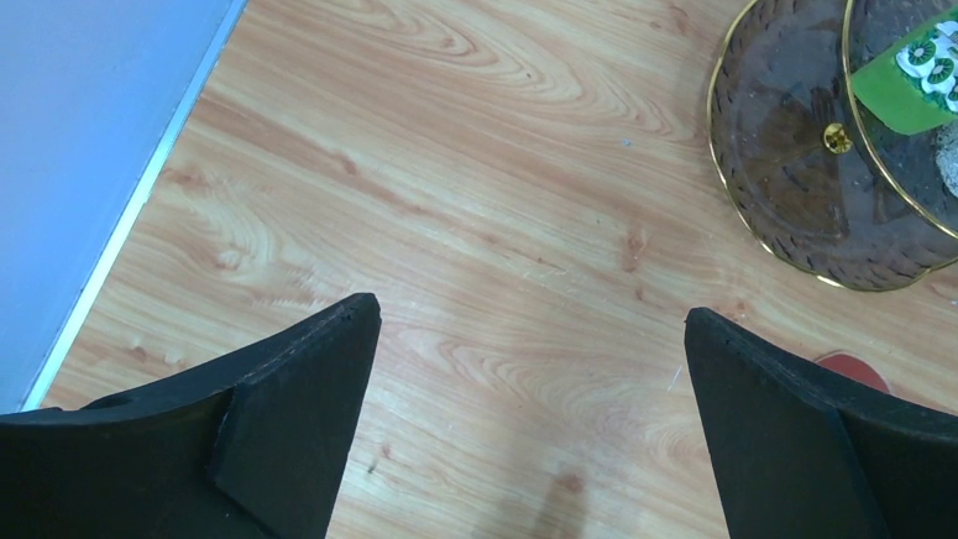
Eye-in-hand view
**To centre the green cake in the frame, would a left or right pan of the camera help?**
Right

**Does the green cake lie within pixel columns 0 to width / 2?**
No

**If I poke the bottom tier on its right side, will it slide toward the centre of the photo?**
Yes

